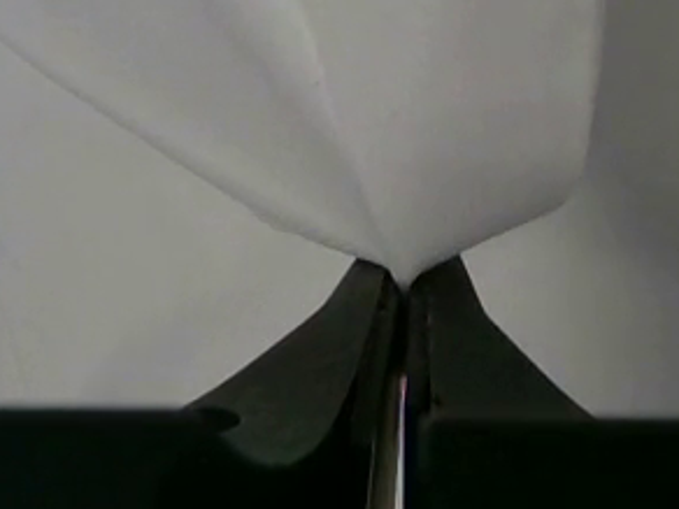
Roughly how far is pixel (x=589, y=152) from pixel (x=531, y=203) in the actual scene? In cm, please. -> 2.1
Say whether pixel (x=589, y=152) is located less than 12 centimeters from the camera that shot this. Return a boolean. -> False
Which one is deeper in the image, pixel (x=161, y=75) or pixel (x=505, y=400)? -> pixel (x=161, y=75)
